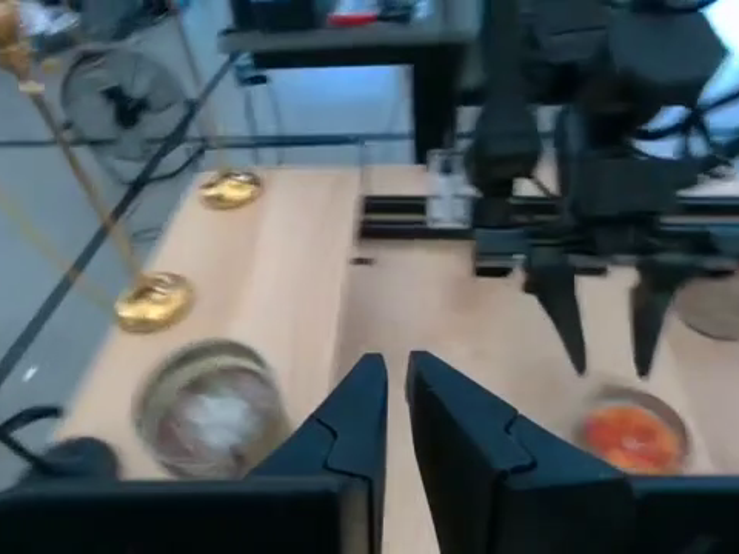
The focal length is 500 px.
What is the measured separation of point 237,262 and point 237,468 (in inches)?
9.95

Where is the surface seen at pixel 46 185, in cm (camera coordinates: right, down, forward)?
(-167.6, -47.6, 249.2)

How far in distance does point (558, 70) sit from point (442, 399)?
0.361 m

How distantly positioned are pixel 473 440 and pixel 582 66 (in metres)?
0.362

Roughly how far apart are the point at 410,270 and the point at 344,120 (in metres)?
2.199

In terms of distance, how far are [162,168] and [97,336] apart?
1.103 m

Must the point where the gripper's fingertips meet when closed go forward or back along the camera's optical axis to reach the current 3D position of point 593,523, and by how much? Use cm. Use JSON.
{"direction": "back", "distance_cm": 6.9}

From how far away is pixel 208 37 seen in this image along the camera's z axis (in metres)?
3.619

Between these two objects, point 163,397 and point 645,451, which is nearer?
point 163,397

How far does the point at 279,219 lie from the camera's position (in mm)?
500

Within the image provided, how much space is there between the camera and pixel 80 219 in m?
2.258

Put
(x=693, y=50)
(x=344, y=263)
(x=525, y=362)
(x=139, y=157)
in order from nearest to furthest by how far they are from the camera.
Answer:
(x=693, y=50), (x=344, y=263), (x=525, y=362), (x=139, y=157)

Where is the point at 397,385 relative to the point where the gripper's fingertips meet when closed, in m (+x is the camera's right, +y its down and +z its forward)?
(0.025, 0.094, 0.415)

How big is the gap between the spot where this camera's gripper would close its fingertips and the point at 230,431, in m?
0.161

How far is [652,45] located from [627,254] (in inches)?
5.16

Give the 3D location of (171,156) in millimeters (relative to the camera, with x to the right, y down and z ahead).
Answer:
(-1039, -634, 2563)

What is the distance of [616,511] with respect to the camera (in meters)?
0.037

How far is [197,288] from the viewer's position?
437 mm

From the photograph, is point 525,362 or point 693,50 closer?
point 693,50

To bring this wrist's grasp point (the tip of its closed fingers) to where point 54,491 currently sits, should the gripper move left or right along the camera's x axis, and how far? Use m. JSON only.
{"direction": "left", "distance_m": 0.027}

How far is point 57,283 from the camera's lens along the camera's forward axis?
195.0 cm

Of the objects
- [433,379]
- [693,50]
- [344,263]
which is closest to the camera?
[433,379]

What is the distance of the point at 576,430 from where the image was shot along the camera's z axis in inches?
18.78

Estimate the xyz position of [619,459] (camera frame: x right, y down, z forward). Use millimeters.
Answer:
(182, 133, 369)

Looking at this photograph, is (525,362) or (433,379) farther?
(525,362)

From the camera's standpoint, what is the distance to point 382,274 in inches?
25.31

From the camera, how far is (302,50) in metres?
0.879
